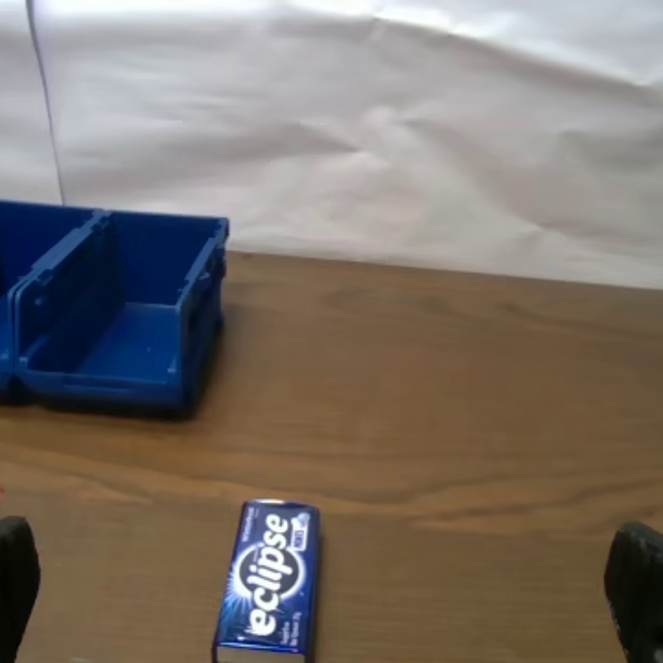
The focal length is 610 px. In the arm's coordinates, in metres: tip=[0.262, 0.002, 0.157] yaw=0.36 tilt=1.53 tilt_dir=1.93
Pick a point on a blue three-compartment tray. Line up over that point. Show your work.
Blue three-compartment tray: pixel (17, 302)
Going straight down, the gripper lands: below the picture
Error right in the picture ~ -0.176 m
Error up in the picture ~ 0.234 m
Picture right, in the arm's axes = (cos(yaw), sin(yaw)) = (cos(0.36), sin(0.36)) = (0.936, 0.352)
Picture up, in the arm's axes = (-sin(yaw), cos(yaw)) = (-0.352, 0.936)
Move = error right * picture right + error up * picture up = -0.176 * (0.936, 0.352) + 0.234 * (-0.352, 0.936) = (-0.247, 0.157) m
New position = tip + move = (0.262, 0.002) + (-0.247, 0.157) = (0.015, 0.159) m
Distance to move = sqrt((-0.247)**2 + 0.157**2) = 0.293 m
Lined up to begin with (within 0.02 m)? 0.293 >= 0.02, so no
